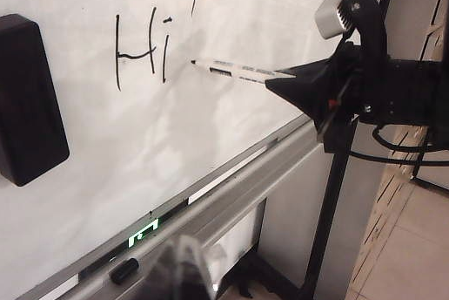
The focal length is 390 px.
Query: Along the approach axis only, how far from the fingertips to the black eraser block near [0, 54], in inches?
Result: 7.0 inches
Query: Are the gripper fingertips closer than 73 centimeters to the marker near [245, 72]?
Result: yes
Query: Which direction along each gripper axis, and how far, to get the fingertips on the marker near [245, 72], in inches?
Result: 1.6 inches right, 4.1 inches down, 12.9 inches forward
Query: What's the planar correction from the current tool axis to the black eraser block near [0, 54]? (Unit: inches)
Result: 5.2 inches left, 0.8 inches down
